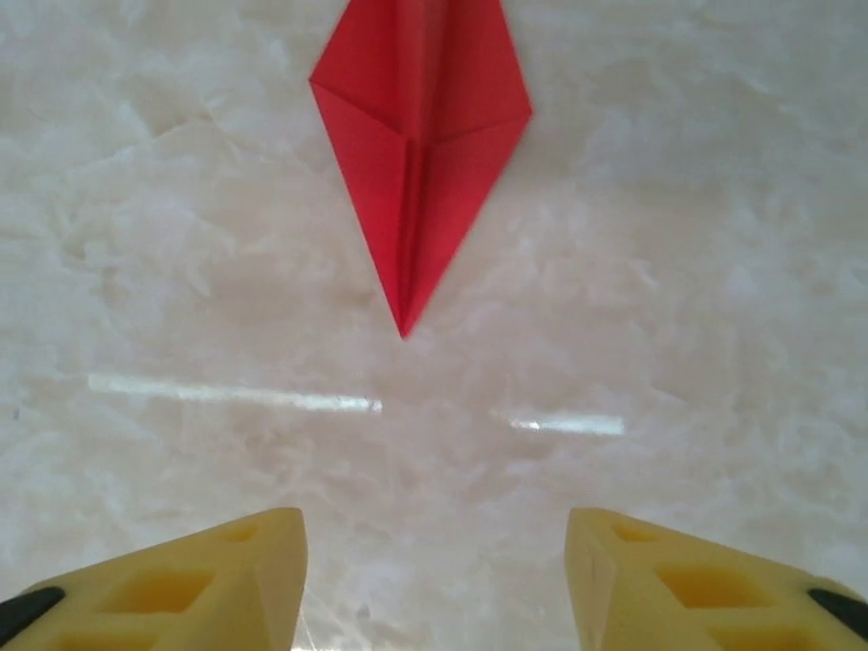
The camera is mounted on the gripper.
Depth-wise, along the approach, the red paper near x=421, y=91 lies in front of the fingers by 232 mm.
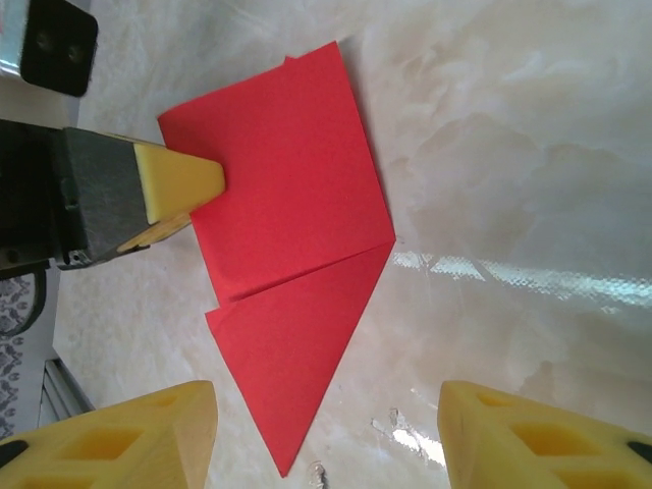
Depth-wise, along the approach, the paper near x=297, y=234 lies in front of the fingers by 93 mm.
